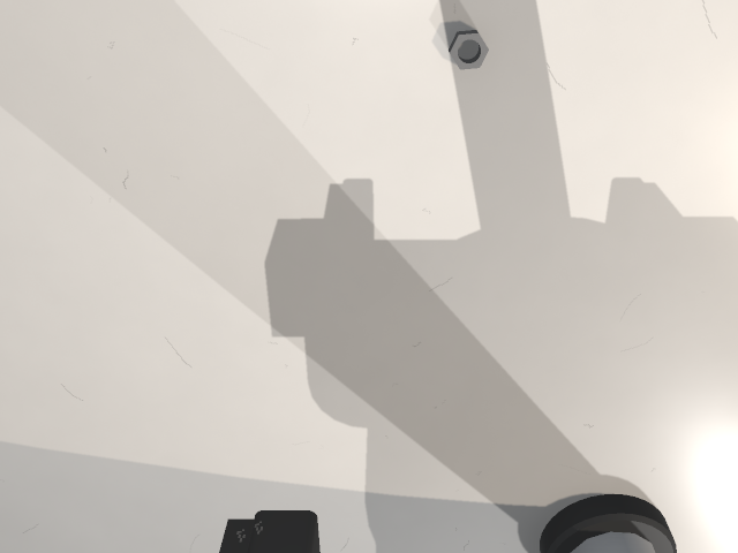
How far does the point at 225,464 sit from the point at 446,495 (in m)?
0.148

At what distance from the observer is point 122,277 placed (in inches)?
16.19

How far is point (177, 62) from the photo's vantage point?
35.4cm

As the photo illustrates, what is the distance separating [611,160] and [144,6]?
0.788 ft

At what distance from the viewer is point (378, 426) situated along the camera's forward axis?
0.461m

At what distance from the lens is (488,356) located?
1.424 ft

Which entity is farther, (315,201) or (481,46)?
(315,201)

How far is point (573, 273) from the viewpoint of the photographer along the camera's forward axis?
15.98 inches

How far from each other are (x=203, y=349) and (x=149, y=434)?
0.077m

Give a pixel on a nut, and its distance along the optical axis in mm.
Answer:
(474, 60), 344 mm

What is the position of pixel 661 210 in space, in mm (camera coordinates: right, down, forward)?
(157, -36, 387)

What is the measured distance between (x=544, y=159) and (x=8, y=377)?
0.337 metres

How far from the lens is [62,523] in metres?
0.505

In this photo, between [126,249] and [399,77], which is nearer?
[399,77]

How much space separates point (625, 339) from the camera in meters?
0.427

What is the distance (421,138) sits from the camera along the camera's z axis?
1.213ft

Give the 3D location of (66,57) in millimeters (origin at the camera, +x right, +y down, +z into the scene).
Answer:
(-144, -105, 354)

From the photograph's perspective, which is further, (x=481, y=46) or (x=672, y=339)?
(x=672, y=339)
